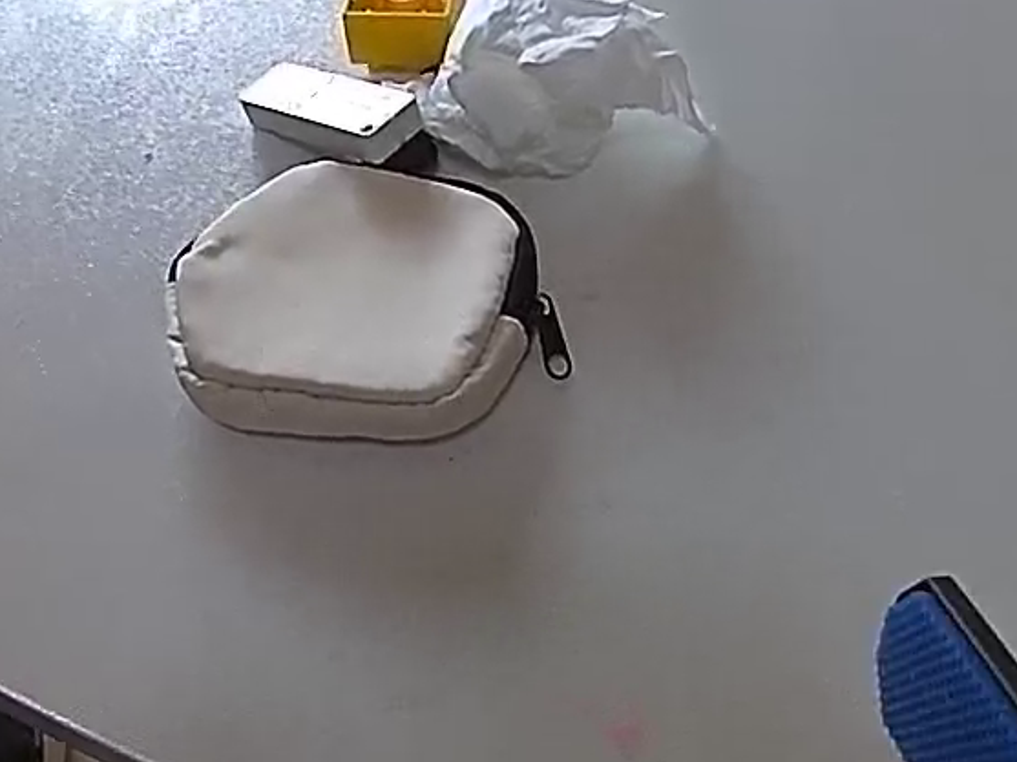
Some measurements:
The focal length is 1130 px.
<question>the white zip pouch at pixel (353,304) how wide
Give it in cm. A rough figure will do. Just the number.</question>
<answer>9</answer>
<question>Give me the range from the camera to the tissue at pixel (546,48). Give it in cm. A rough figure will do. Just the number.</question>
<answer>28</answer>
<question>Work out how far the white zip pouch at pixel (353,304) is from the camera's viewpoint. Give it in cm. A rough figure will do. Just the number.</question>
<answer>26</answer>
